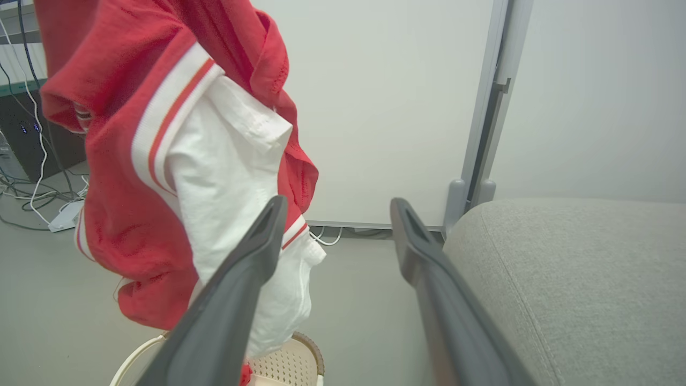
(1) Compute the depth difference, the spot at (334, 141) minus the hanging garment located at (176, 139). Answer in centimeters.
Solution: around 59.6 centimeters
(2) Tell me how far into the scene the spot at (253, 270) sits, measured from the camera. Answer in centimeters.
Solution: around 7.7 centimeters
(3) distance the seat located at (579, 284) and the spot at (587, 123)
Answer in centimeters.
Solution: around 56.6 centimeters
(4) Estimate the distance that separates the spot at (253, 270) and the hanging garment located at (176, 139). Answer in centimeters.
Solution: around 8.6 centimeters
(5) Which of the seat located at (579, 284) or the spot at (483, 87) is the shorter distance from the camera?
Solution: the seat located at (579, 284)
(6) Checking: how far is the spot at (483, 87) from the spot at (334, 141), in centimeters?
Solution: around 38.7 centimeters
